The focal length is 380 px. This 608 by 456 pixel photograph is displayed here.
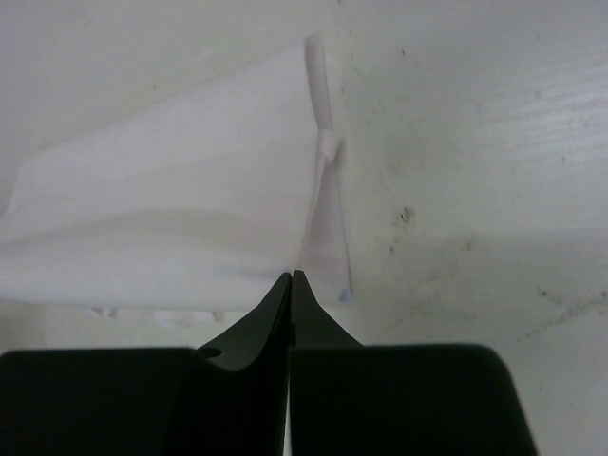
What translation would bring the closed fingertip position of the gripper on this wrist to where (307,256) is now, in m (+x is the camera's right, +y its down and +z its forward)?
(0.006, -0.005, 0.065)

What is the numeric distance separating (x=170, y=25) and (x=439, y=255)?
24.7 centimetres

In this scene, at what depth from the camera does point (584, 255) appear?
147mm

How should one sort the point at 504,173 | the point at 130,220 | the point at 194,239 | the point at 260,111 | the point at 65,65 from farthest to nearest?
the point at 65,65 > the point at 130,220 > the point at 194,239 > the point at 260,111 > the point at 504,173

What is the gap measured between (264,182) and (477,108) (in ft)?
0.396

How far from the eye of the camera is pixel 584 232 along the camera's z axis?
147 mm

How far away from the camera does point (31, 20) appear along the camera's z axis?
1.263 ft

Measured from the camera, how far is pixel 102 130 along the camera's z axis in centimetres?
31.9

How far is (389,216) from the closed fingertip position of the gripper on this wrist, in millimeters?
68

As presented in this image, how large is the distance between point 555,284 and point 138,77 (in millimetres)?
312

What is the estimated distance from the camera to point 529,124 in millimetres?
154

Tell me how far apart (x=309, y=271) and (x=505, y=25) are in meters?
0.149

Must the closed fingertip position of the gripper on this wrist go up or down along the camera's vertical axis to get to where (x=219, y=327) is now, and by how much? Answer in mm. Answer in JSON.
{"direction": "down", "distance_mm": 49}

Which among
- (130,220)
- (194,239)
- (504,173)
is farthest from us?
(130,220)

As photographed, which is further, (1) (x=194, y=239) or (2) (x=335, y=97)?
(1) (x=194, y=239)

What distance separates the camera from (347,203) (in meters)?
0.203

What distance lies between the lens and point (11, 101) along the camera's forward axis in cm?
42.6

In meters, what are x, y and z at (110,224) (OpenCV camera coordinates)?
(-0.153, -0.005, 0.291)

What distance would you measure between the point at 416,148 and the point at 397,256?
2.11 inches

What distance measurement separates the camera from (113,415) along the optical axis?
0.030 metres

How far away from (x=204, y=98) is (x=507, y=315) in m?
0.222

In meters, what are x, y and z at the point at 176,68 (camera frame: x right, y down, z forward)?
(-0.094, -0.118, 0.270)

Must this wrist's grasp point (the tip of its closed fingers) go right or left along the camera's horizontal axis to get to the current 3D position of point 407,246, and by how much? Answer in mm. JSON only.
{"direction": "right", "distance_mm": 56}

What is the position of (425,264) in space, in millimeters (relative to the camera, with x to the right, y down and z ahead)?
(58, 16, 182)

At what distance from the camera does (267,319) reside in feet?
0.317

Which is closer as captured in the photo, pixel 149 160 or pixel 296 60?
pixel 296 60

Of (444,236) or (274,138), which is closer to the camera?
(444,236)
